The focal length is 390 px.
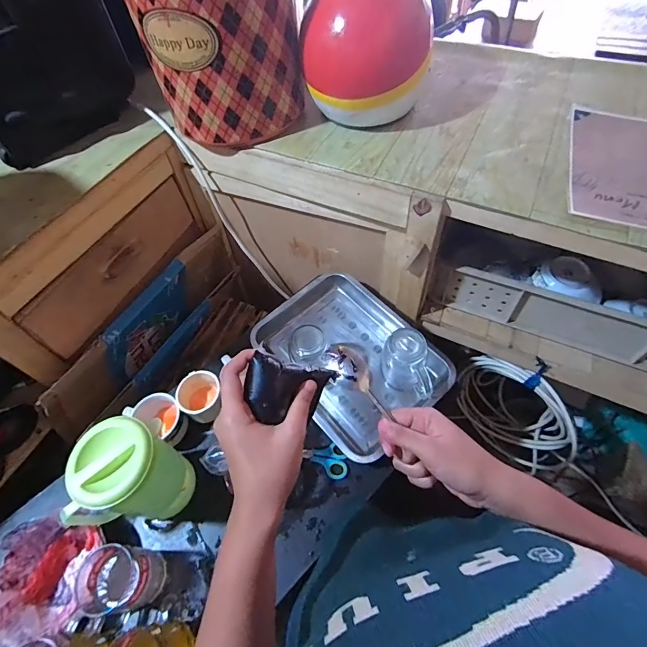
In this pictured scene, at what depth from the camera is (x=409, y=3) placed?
55.9 centimetres

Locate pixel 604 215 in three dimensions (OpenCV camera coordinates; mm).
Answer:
(410, -162, 552)

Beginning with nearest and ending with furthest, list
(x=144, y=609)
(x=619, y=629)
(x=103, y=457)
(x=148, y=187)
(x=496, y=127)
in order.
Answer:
(x=619, y=629) < (x=103, y=457) < (x=144, y=609) < (x=496, y=127) < (x=148, y=187)

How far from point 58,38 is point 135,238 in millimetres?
373

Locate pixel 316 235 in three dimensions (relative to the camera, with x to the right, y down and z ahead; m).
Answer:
(-0.017, -0.206, 0.862)

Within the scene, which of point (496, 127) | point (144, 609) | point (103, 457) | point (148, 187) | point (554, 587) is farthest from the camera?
point (148, 187)

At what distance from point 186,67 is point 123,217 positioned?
32.1 centimetres

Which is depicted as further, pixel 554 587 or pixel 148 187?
pixel 148 187

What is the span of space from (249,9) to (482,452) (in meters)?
0.66

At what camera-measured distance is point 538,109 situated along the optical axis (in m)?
0.70

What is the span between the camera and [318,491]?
665 millimetres

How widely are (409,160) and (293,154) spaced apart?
21.0 centimetres

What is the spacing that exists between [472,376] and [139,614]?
2.876 feet

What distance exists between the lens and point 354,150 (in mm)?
671

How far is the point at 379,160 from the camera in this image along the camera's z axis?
0.65m

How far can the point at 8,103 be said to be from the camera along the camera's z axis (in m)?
0.64

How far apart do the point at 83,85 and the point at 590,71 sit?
1.03 m

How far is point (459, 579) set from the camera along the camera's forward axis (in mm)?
274

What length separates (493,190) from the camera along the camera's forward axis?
596 mm

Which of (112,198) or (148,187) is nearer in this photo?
(112,198)

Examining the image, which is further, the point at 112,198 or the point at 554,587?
the point at 112,198

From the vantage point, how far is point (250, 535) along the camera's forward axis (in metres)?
0.33

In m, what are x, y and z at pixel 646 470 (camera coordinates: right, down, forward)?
(0.886, 0.389, 1.123)
